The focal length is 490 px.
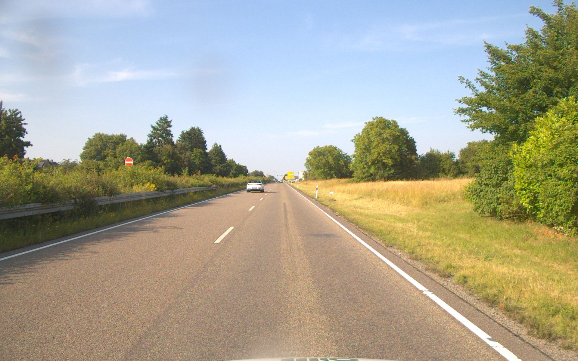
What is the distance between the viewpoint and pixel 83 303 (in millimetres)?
5880

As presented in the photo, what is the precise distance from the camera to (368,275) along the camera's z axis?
796cm

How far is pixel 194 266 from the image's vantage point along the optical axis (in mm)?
8579

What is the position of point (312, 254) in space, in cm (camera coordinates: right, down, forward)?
(40, 153, 1018)

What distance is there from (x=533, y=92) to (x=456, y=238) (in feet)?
18.2

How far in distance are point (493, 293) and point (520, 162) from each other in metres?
8.11

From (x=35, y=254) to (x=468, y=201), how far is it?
1647 cm

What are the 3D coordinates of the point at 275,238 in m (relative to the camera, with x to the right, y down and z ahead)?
(-0.47, 1.52, 12.66)

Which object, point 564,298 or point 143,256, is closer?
point 564,298

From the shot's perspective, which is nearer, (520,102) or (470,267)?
(470,267)

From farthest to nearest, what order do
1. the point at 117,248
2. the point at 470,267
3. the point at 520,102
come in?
the point at 520,102 > the point at 117,248 > the point at 470,267

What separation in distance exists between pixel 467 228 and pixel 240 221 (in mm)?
7845

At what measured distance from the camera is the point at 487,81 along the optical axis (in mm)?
18002

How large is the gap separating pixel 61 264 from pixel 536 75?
1510cm

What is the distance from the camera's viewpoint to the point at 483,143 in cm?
1834

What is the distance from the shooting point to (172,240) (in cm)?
1207

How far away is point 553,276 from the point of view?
7683 mm

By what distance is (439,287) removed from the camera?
712 centimetres

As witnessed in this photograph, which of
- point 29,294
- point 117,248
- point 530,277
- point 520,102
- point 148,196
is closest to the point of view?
point 29,294

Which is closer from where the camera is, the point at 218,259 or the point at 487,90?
the point at 218,259

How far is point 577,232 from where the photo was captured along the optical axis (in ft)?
43.4

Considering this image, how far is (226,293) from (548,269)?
20.2 feet

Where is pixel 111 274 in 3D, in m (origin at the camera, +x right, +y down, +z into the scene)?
(-2.91, 1.48, 7.77)
